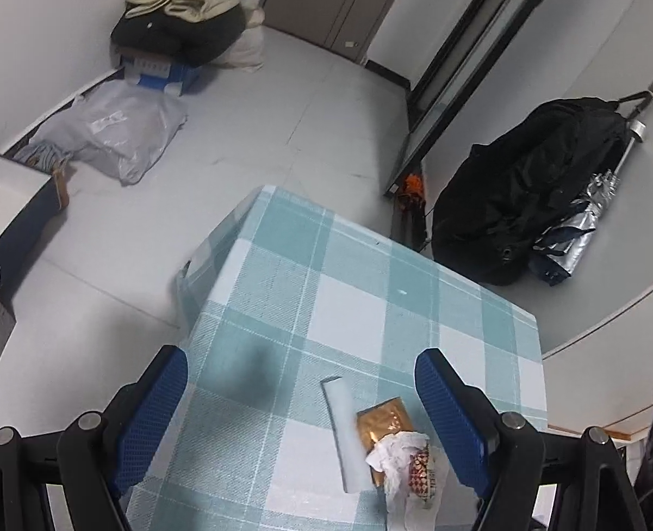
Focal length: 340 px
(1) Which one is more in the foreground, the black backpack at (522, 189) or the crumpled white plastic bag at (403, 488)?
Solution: The crumpled white plastic bag.
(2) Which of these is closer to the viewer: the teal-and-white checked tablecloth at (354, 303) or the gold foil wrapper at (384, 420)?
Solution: The gold foil wrapper.
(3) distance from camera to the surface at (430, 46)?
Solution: 1.640 m.
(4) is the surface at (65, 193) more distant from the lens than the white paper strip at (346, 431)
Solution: Yes.
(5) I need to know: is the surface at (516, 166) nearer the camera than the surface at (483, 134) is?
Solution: Yes.
